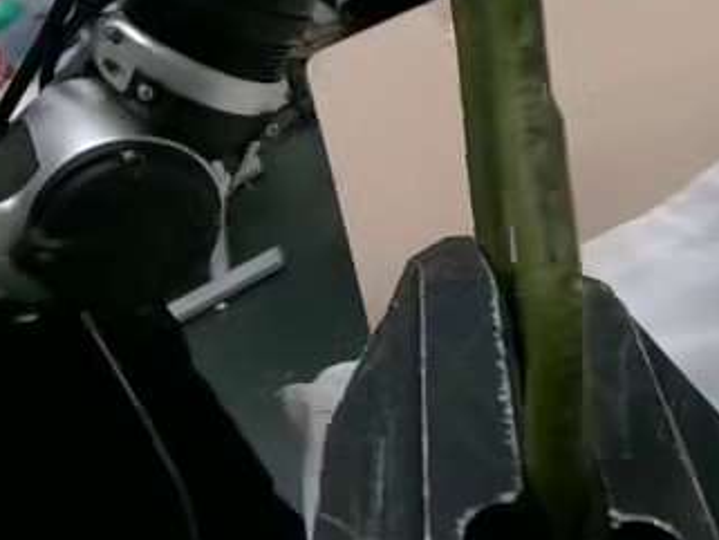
What's the depth to point (x=686, y=252)? (Unit: cm)
About 34 cm.

dist point (x=556, y=216) to point (x=209, y=213)? (Unit: cm)
About 26 cm.

Please tell me the depth of point (x=395, y=236) as seen from the camera. (Unit: cm)
About 44 cm.

What is the distance between the camera and point (x=556, y=216)? (Unit: cm)
About 6 cm.

Find which of point (x=180, y=128) and point (x=643, y=355) lies farther from the camera.
Point (x=180, y=128).

Find the depth of point (x=267, y=16). (Unit: cm)
About 28 cm.

Please report the distance between the lens and point (x=209, y=213). (Unit: cm)
About 32 cm.

For the log: distance between point (x=686, y=252) and point (x=395, y=236)? (Unit: cm)
About 15 cm.

